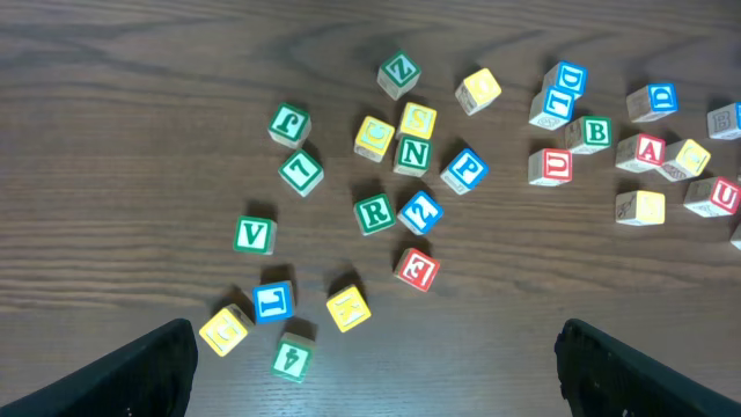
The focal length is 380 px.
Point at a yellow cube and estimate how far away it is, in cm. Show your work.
Location: (345, 305)
Edges: (339, 293), (357, 325)
Size in pixels = √((357 − 339)² + (325 − 293)²) = 37 px
True size ≈ 3.2 cm
Depth = focal length × true size ÷ size in pixels = 380 × 3.2 ÷ 37 = 32.9 cm
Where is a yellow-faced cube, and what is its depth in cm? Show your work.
Location: (222, 331)
Edges: (213, 316), (239, 341)
Size in pixels = √((239 − 213)² + (341 − 316)²) = 36 px
True size ≈ 3.0 cm
Depth = focal length × true size ÷ size in pixels = 380 × 3.0 ÷ 36 = 31.7 cm
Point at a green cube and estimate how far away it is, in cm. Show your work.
Location: (374, 216)
Edges: (358, 220), (391, 208)
Size in pixels = √((391 − 358)² + (220 − 208)²) = 35 px
True size ≈ 3.2 cm
Depth = focal length × true size ÷ size in pixels = 380 × 3.2 ÷ 35 = 34.7 cm
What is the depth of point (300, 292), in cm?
35.7
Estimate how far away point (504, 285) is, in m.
0.38
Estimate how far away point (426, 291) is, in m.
0.37
